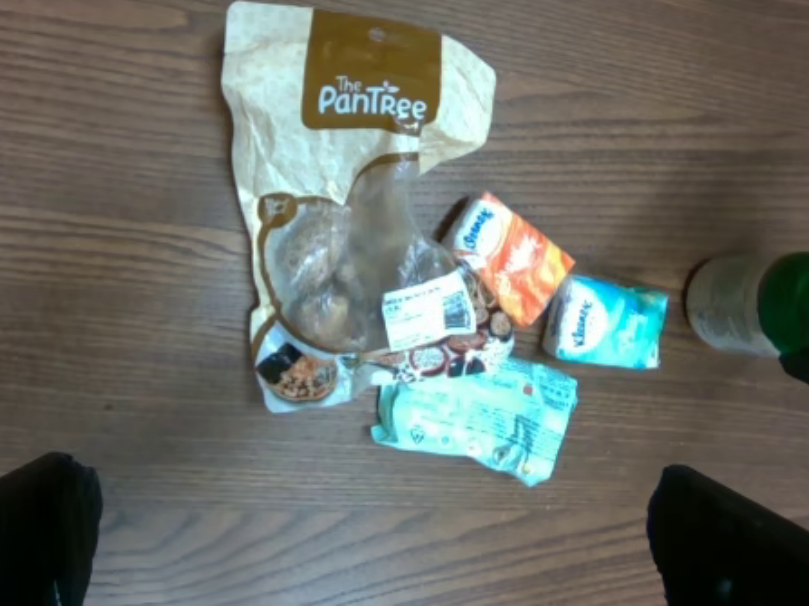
Counting objects from the left edge of the photo, would the bottle at (773,306) be counted before the orange packet at (520,265)?
A) no B) yes
A
If this picture were rotated 180 degrees, would the bottle at (773,306) end up to the left or right of the light-green packet at (487,416)?
A) right B) left
B
If a printer prints this photo starting from its top edge, which of the orange packet at (520,265) or the light-green packet at (487,416) gets printed first?
A) the orange packet B) the light-green packet
A
When a scanner sweeps this picture from top to bottom, does it reach the light-green packet at (487,416) later than the bottle at (773,306)?
A) no B) yes
B
